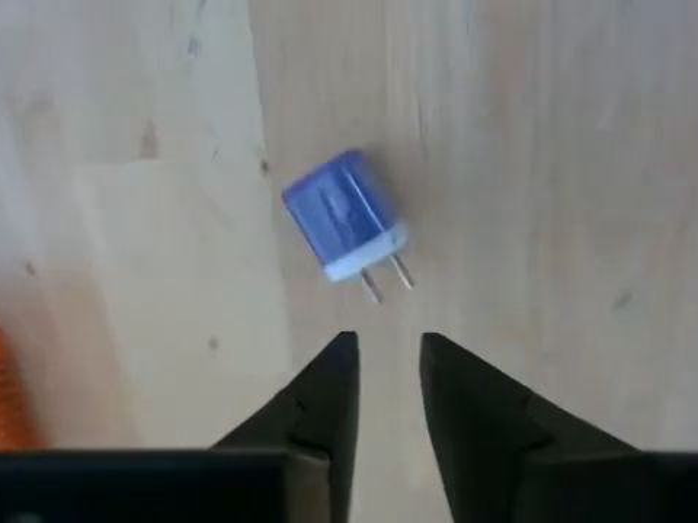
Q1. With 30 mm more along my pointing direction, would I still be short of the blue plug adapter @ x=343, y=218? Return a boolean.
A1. True

